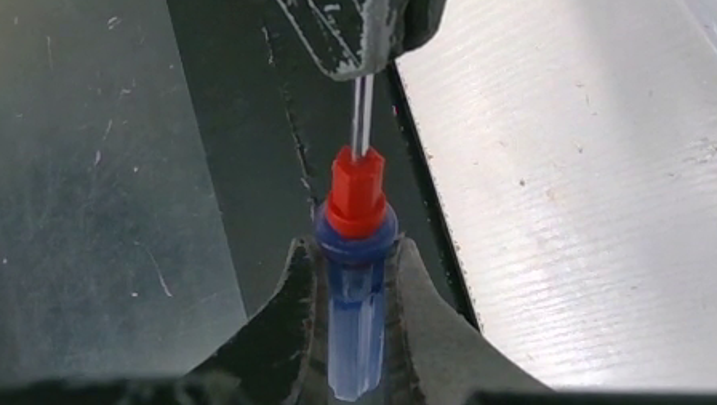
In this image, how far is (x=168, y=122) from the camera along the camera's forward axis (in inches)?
16.88

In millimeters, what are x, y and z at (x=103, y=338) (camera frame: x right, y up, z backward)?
(-172, -91, -472)

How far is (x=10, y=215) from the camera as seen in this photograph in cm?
52.7

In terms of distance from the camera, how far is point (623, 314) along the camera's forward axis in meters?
0.29

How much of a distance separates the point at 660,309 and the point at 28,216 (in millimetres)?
438

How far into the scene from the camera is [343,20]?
89 mm

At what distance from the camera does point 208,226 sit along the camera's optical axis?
1.355ft

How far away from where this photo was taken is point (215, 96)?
40.6cm

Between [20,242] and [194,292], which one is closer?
[194,292]

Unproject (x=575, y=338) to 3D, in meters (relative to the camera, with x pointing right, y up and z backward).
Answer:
(0.093, -0.058, -0.297)

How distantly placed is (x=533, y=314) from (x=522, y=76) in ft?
0.35

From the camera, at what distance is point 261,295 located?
0.39 m

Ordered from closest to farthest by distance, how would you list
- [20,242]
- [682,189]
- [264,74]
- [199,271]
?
[682,189] < [264,74] < [199,271] < [20,242]

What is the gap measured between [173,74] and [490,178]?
217 mm

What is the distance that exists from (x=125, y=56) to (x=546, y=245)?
29.9 centimetres

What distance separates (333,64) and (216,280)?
13.04 inches

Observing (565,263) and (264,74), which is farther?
(264,74)

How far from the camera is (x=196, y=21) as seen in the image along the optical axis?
413 mm

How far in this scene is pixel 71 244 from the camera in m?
0.49

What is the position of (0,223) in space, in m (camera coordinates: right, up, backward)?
(-0.275, -0.016, -0.534)

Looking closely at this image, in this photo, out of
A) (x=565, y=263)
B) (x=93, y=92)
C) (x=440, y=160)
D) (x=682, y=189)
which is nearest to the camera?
(x=682, y=189)

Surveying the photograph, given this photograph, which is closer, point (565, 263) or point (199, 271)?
point (565, 263)

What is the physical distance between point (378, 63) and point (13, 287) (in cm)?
51.6
